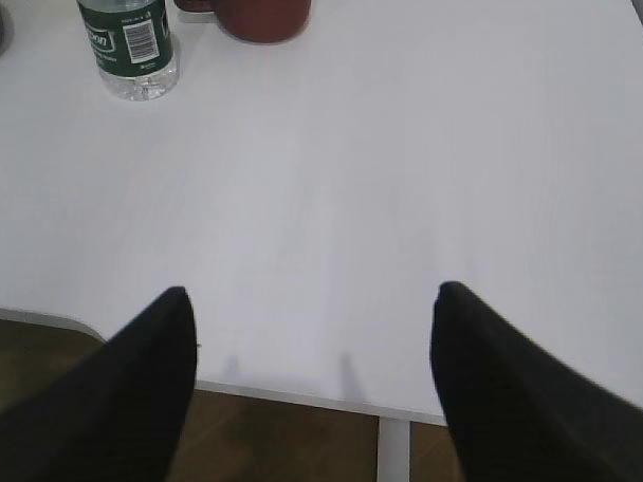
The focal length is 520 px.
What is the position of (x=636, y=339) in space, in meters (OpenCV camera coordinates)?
(0.196, 0.061, 0.328)

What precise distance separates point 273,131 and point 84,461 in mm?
361

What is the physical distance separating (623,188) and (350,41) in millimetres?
264

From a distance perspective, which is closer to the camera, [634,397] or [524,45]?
[634,397]

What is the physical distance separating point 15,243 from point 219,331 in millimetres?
148

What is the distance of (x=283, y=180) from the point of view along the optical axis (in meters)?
0.382

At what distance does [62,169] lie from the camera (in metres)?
0.375

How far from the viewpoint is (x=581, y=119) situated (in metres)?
0.435

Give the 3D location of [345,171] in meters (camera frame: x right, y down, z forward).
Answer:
(0.018, -0.052, 0.390)

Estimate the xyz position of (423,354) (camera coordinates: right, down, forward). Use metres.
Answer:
(0.061, 0.068, 0.314)

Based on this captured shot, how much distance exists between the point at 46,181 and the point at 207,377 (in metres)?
0.190

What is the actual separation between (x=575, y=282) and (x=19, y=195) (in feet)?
1.254

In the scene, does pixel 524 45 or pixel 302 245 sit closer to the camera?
pixel 302 245

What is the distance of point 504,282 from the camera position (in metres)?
0.345

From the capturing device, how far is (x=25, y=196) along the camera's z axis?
0.360 m

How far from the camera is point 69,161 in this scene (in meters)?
0.380

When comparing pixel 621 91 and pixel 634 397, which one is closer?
pixel 634 397

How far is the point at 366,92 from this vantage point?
0.441 metres

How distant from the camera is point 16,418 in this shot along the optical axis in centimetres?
7.2

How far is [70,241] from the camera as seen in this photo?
0.342 metres

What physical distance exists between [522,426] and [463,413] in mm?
27
